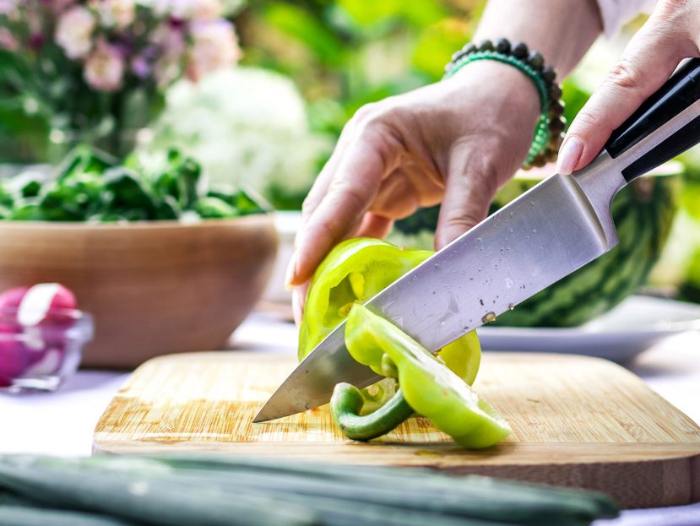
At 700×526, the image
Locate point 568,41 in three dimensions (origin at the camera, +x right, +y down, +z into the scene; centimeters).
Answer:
(36, -36, 149)

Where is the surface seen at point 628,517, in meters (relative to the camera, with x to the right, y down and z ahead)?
(0.28, 0.25, 0.91)

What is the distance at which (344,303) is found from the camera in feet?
3.88

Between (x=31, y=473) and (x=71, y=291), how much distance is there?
769mm

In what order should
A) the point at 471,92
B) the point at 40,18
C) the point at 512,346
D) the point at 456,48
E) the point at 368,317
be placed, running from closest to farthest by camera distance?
the point at 368,317
the point at 471,92
the point at 512,346
the point at 40,18
the point at 456,48

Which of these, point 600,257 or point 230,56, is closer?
point 600,257

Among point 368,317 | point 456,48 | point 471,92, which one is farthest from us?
point 456,48

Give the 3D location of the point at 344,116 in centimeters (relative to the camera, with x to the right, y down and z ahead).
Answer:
(-2, -55, 344)

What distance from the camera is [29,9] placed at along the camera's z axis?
6.91 ft

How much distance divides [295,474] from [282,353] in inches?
36.9

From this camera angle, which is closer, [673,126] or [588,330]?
[673,126]

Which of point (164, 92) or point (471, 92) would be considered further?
point (164, 92)

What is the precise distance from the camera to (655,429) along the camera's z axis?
1060 millimetres

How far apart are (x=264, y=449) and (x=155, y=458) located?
0.23m

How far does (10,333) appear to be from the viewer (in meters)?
1.33

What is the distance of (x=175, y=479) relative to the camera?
67 centimetres

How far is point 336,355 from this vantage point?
109 centimetres

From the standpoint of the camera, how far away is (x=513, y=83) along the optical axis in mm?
1356

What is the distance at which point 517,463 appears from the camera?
3.01 ft

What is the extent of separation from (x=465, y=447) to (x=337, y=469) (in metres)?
0.29

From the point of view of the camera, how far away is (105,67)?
208 centimetres

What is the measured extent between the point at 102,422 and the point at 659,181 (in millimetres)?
1129

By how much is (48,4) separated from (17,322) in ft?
3.46
